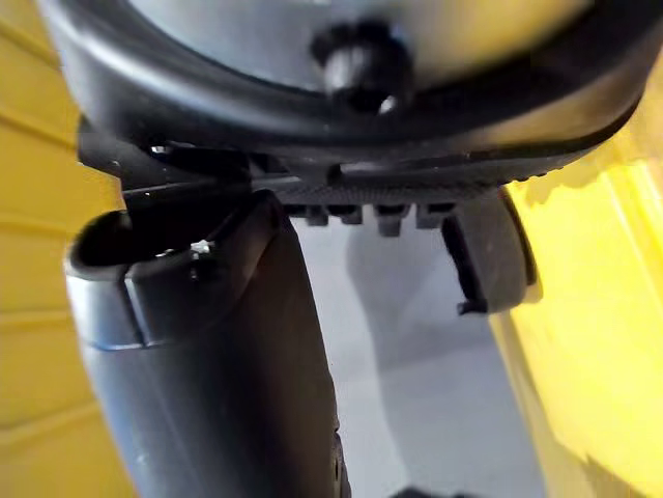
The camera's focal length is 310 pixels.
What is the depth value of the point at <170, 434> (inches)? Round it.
2 in.
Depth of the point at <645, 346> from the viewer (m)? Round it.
0.13 m.
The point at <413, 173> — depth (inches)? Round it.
3 in.
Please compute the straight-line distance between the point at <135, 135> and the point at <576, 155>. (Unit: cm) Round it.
9 cm.
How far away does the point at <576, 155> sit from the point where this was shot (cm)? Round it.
7 cm.
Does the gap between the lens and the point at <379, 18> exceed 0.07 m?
No.
